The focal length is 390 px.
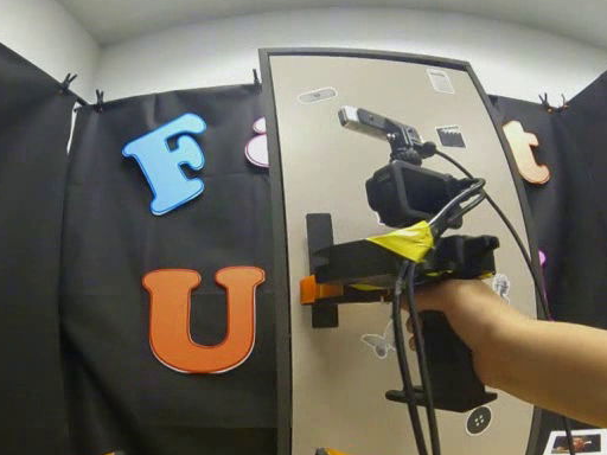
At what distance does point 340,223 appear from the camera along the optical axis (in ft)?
1.57

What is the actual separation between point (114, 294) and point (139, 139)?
1.739 feet

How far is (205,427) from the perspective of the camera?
0.74 meters

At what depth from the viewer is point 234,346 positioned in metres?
0.81

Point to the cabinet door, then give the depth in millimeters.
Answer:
(349,436), 393 millimeters

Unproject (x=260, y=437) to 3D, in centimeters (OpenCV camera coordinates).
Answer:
(-8.2, 54.1, 73.8)

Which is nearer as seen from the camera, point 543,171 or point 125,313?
point 125,313

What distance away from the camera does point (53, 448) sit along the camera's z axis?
0.63m

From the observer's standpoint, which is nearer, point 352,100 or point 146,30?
point 352,100

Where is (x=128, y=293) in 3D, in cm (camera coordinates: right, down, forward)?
(-43.2, 17.8, 85.3)

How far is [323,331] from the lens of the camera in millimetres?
433

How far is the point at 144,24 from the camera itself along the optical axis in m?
1.66

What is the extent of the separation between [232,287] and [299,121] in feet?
1.64

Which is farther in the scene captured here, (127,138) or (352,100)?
(127,138)

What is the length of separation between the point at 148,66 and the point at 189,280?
53.33 inches

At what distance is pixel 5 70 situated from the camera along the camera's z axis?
0.68 metres

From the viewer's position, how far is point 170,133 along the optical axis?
3.437ft

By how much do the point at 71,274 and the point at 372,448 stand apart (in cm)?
84.9
